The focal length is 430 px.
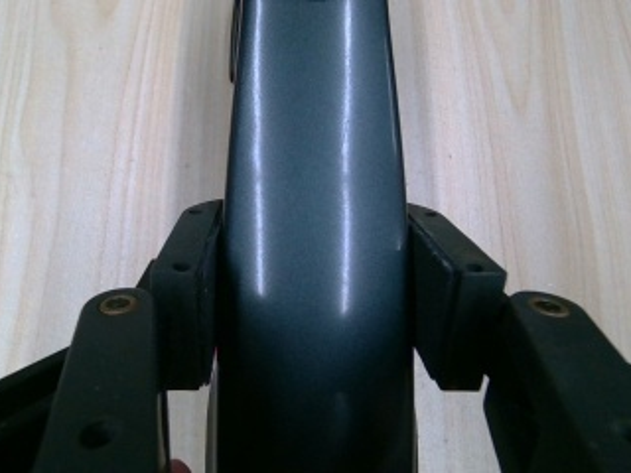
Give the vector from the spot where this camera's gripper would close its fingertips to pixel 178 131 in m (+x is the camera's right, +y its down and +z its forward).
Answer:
(-0.056, -0.044, 0.056)

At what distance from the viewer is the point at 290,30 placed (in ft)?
0.325

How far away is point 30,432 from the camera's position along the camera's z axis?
0.062 metres

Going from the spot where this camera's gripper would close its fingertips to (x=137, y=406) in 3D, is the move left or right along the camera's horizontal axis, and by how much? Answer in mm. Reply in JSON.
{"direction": "left", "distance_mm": 23}

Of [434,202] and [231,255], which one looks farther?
[434,202]

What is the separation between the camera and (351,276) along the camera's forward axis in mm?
88

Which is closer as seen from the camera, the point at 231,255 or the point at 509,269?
the point at 231,255

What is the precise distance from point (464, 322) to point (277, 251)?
1.49 inches

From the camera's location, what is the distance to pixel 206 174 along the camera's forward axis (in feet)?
0.539

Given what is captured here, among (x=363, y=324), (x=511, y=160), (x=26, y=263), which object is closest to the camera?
(x=363, y=324)

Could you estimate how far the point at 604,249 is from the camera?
0.173m

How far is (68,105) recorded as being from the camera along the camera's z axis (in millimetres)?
167

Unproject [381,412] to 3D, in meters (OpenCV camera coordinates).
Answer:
(0.013, 0.035, 0.086)

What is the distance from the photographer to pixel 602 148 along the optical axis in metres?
0.184

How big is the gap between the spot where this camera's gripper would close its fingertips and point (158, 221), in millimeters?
76

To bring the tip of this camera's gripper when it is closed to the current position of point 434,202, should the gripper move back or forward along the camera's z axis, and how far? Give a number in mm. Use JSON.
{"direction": "forward", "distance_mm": 58}

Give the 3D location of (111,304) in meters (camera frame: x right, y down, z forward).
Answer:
(-0.036, 0.012, 0.072)

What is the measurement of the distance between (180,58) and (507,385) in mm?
169

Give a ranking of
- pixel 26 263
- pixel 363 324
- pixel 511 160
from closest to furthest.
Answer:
pixel 363 324 < pixel 26 263 < pixel 511 160

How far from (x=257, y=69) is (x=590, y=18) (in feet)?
0.586

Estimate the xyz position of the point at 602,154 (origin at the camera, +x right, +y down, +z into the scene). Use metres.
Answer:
(0.116, -0.033, 0.183)

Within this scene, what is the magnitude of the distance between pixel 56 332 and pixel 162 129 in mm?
86

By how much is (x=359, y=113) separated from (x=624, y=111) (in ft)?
0.501

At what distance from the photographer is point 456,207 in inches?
6.73

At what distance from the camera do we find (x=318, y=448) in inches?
3.26

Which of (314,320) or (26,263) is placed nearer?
(314,320)
